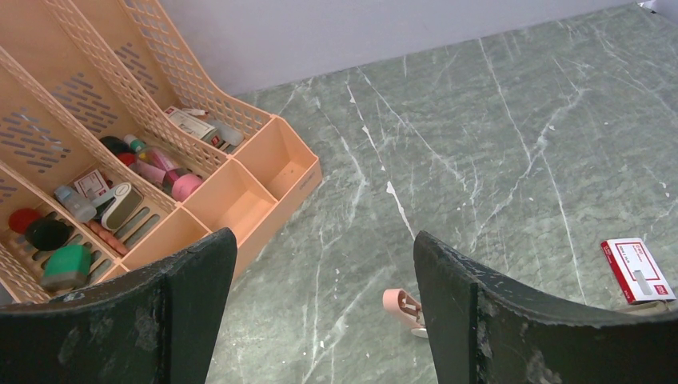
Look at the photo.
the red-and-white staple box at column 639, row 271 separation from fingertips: 39.0 cm
